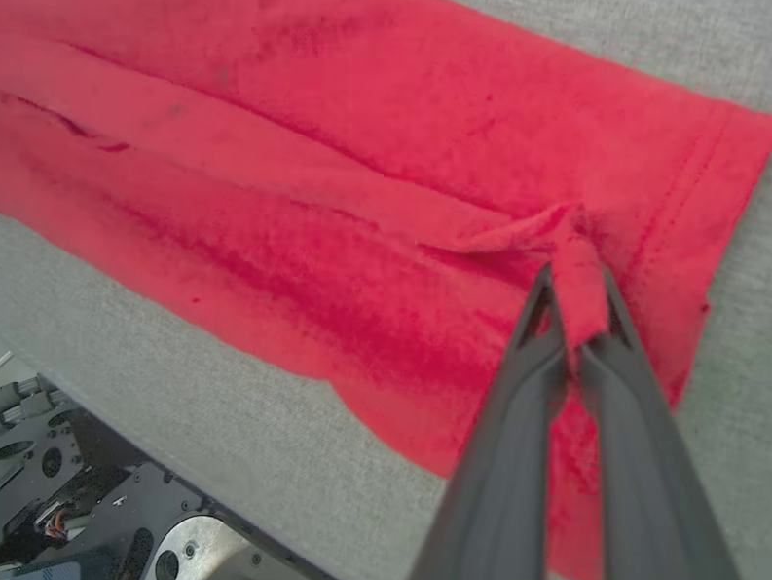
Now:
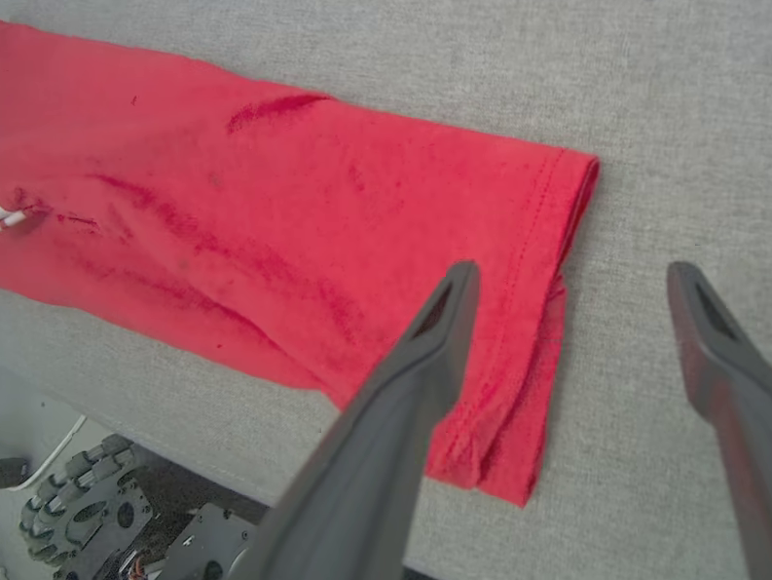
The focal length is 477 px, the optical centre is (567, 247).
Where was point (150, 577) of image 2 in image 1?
[70, 534]
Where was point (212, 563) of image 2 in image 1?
[143, 531]
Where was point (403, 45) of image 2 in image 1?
out of view
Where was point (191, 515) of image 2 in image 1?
[127, 472]
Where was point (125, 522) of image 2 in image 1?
[50, 470]
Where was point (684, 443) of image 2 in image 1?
out of view
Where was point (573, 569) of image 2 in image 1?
out of view
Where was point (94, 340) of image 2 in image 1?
[33, 264]
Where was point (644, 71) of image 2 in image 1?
out of view
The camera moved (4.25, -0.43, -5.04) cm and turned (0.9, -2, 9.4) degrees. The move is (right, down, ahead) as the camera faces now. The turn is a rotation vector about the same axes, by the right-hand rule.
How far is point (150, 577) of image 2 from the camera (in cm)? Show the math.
In image 1: (70, 534)
Lens distortion: too large to triangulate
Depth ≈ 47.2 cm
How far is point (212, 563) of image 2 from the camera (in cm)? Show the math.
In image 1: (143, 531)
Lens distortion: too large to triangulate
Depth ≈ 45.2 cm
